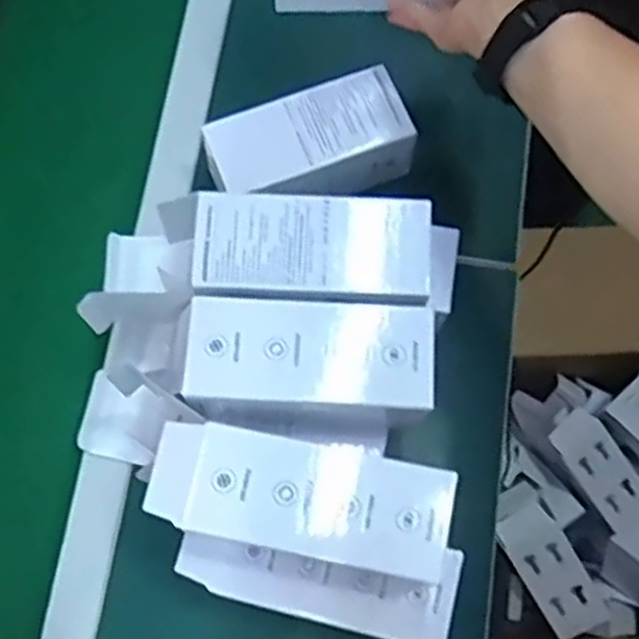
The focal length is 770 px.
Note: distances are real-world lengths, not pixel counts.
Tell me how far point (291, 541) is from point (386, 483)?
6.9 centimetres

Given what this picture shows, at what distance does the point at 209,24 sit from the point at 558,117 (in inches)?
16.38

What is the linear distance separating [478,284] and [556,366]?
41.8cm

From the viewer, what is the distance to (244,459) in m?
0.479

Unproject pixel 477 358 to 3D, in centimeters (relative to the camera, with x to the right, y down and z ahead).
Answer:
(13.6, 3.4, 66.9)

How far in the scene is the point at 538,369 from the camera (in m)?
1.025

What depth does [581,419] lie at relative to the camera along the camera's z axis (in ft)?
3.227

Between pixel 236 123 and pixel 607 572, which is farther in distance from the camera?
pixel 607 572

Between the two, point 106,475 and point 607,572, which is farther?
point 607,572

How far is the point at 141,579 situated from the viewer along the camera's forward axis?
587 millimetres

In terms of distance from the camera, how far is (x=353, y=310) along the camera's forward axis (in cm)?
50.8

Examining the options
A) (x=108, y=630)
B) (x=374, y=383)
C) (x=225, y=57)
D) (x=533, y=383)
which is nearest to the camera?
(x=374, y=383)

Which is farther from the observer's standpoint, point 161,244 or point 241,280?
point 161,244

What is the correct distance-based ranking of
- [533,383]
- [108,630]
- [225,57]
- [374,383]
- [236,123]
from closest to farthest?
1. [374,383]
2. [108,630]
3. [236,123]
4. [225,57]
5. [533,383]

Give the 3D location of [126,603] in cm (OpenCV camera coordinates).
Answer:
(-15.0, 22.1, 57.9)

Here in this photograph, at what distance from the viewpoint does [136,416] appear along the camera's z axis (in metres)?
0.617

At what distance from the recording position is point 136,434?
617mm

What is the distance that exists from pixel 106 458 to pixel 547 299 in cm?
78.5

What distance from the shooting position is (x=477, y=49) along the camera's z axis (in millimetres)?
502

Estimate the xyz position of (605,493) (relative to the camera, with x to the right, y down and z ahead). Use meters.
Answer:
(0.369, 0.226, 1.003)

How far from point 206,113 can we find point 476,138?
0.243 m

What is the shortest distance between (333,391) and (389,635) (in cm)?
17.5

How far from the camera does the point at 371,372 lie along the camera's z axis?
0.499 metres
